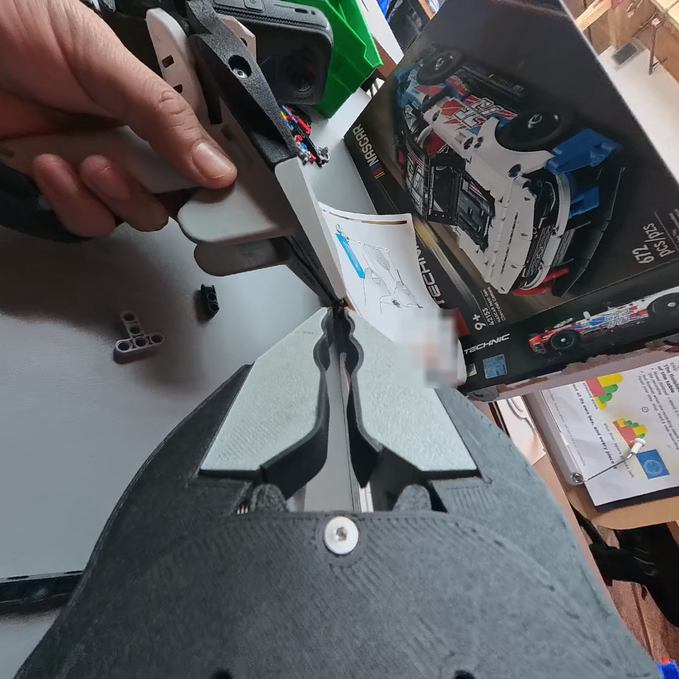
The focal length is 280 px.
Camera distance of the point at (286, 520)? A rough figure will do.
About 5 cm.
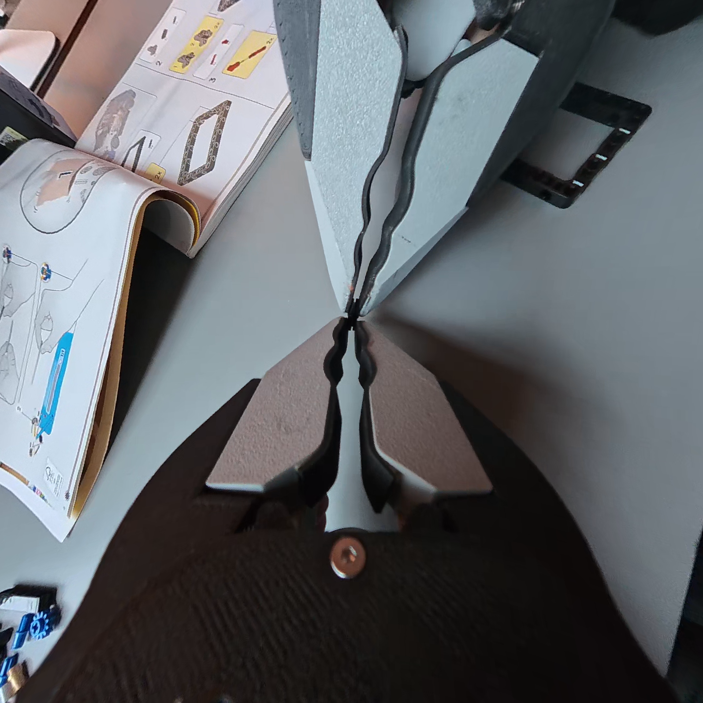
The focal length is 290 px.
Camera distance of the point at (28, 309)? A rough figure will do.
About 21 cm.
